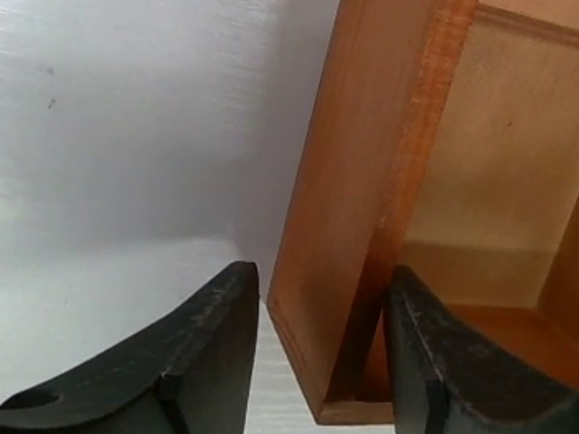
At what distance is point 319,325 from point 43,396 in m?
0.07

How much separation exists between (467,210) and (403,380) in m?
0.08

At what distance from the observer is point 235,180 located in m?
0.16

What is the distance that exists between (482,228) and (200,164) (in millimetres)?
82

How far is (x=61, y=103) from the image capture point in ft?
0.47

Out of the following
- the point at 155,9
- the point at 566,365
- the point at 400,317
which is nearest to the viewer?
the point at 400,317

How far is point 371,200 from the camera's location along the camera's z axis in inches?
4.73

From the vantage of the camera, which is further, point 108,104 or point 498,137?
point 498,137

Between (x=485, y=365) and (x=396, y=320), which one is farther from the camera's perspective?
(x=396, y=320)

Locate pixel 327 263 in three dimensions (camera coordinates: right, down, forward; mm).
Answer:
(8, 10, 136)

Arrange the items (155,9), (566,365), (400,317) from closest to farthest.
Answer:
(400,317)
(155,9)
(566,365)

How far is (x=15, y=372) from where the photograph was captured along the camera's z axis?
166mm

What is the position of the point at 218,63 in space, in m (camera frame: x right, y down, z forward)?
(-0.016, -0.035, 0.148)

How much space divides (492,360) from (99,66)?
0.10 m

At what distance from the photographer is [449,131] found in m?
0.17

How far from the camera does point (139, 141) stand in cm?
15.1

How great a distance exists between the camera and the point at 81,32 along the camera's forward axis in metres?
0.14

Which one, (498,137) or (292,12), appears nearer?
(292,12)

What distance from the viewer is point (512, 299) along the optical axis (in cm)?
19.5

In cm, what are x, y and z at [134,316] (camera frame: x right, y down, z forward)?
(-3.9, 2.5, 16.8)

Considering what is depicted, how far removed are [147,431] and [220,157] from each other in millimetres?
93

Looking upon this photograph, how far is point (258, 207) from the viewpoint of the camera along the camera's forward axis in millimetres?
164
